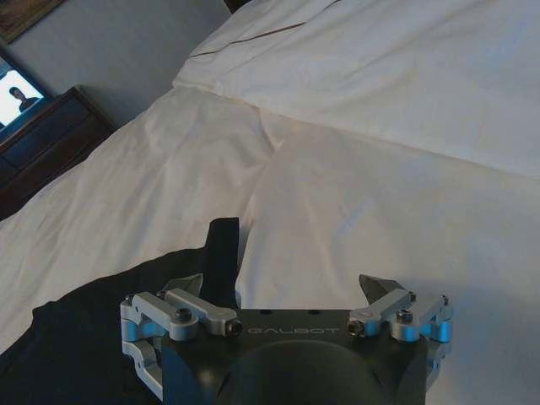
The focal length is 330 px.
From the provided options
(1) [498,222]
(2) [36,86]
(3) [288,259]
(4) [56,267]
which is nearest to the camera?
(1) [498,222]

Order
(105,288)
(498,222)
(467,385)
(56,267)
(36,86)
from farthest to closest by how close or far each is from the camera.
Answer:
1. (36,86)
2. (56,267)
3. (105,288)
4. (498,222)
5. (467,385)

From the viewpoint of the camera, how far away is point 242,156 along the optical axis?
0.505 meters

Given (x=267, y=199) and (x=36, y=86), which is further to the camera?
(x=36, y=86)

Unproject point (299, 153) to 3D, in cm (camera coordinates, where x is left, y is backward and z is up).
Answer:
(-4.1, -40.0, 6.3)

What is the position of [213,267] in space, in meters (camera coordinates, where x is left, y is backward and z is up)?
(0.050, -0.316, -0.060)

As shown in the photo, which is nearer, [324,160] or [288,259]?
[288,259]

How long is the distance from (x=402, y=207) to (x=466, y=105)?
0.300 ft

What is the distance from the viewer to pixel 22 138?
8.116ft

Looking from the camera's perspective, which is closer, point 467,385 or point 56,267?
point 467,385

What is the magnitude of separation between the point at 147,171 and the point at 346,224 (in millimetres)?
511

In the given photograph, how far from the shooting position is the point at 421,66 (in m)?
0.288

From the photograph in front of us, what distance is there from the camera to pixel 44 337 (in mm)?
426

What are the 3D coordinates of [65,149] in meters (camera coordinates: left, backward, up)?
(1.590, -2.607, 0.440)

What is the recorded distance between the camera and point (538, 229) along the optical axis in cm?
20.1

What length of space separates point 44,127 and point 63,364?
271.4cm

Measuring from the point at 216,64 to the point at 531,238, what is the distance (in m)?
0.786

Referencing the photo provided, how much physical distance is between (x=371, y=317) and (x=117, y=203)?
24.75 inches

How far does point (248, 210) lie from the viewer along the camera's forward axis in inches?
14.36

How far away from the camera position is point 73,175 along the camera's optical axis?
1.198 m

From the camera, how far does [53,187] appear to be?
1200 millimetres

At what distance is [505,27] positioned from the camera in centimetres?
23.1

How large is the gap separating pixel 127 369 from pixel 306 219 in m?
0.217
